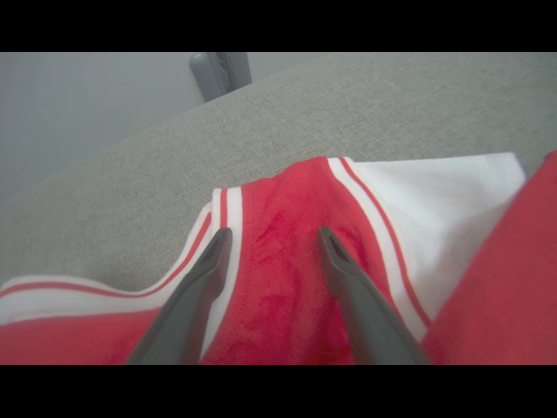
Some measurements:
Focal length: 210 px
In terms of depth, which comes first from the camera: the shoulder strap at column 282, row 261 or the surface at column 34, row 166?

The shoulder strap at column 282, row 261

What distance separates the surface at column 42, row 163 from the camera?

Around 386 mm

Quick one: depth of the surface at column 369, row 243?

Around 99 mm

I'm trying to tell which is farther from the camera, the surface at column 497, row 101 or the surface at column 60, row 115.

The surface at column 60, row 115

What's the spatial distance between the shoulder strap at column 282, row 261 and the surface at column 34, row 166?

Around 544 mm

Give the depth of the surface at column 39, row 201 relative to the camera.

Around 151 mm

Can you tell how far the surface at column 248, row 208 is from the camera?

Around 116 mm

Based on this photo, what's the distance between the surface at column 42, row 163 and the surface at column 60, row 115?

Around 120 mm

